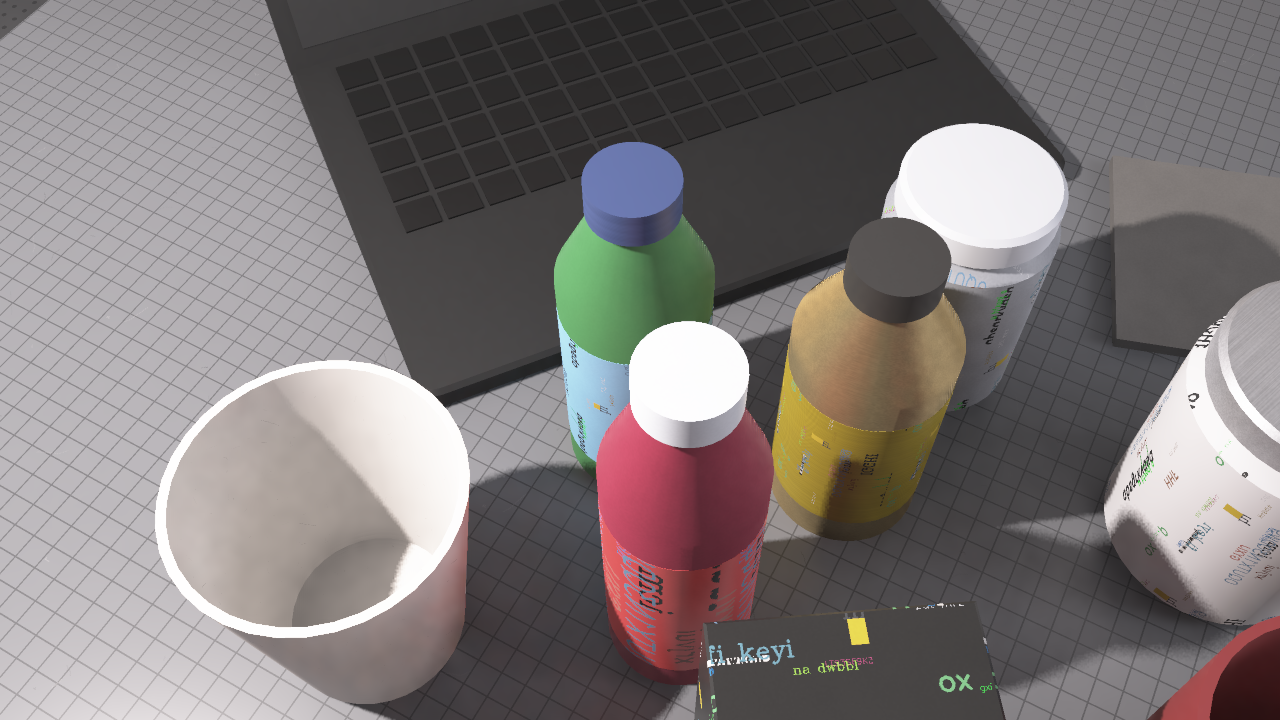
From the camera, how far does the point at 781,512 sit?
461 millimetres

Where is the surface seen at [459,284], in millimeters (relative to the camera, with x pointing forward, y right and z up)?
(507, -75, 31)

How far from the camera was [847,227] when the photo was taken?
52.3cm

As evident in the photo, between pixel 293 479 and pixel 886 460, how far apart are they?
7.83 inches

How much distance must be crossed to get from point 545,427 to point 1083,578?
20.9 centimetres

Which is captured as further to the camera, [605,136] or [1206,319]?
[605,136]

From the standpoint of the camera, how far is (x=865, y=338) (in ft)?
1.207

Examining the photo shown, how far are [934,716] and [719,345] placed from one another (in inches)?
4.08

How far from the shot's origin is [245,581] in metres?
0.401

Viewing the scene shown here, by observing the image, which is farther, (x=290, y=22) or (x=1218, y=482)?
(x=290, y=22)

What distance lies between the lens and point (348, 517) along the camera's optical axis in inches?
17.29

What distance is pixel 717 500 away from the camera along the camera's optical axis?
324 millimetres

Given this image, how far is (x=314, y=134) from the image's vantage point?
567mm

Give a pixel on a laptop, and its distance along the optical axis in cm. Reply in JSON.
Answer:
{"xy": [557, 83], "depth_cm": 57.3}

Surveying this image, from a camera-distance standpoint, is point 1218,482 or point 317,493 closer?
point 1218,482

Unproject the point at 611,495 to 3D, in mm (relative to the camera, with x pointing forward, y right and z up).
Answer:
(336, -8, -37)

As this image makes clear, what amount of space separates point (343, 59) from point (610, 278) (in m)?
0.277

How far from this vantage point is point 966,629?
1.000 ft
